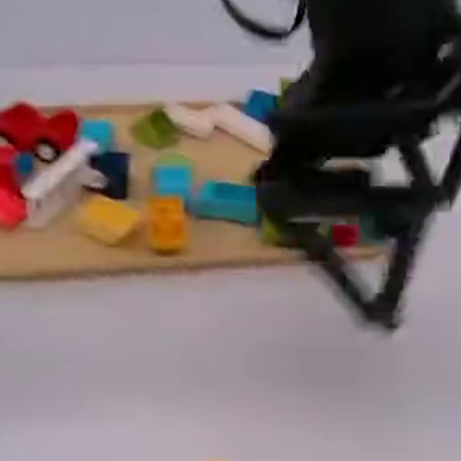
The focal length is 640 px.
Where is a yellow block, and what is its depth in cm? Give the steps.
Position in the image: (109, 220)
Edges: (97, 240), (117, 200)
Span in the image = √((117 - 97)² + (240 - 200)²) = 45 px
Physical span ≈ 4.0 cm
Depth = focal length · physical span / span in the image = 640 · 4.0 / 45 = 56.9 cm
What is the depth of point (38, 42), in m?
0.782
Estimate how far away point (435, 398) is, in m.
0.468
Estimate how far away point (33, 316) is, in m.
0.494
